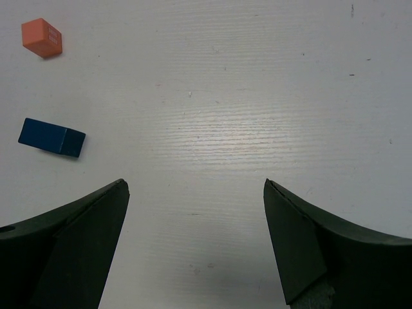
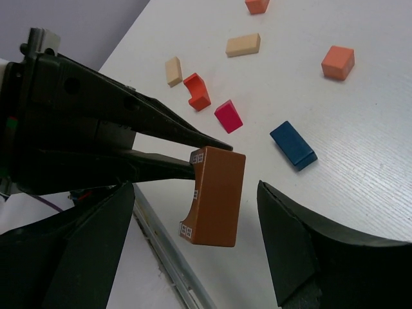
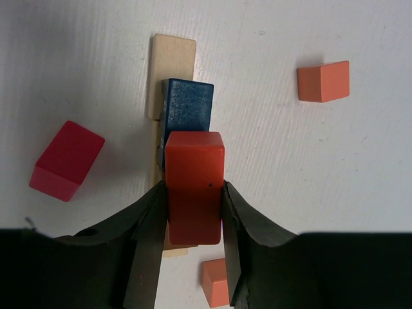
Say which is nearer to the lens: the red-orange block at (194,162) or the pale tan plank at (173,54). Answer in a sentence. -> Of the pale tan plank at (173,54) and the red-orange block at (194,162), the one nearer the lens is the red-orange block.
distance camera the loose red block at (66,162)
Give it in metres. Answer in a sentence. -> From the viewpoint of this photo, the loose red block at (66,162) is 0.167 m away.
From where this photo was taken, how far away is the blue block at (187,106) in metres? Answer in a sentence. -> From the lens, the blue block at (187,106) is about 0.161 m away.
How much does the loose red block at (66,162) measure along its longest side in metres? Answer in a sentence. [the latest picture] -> At full length, the loose red block at (66,162) measures close to 0.056 m.
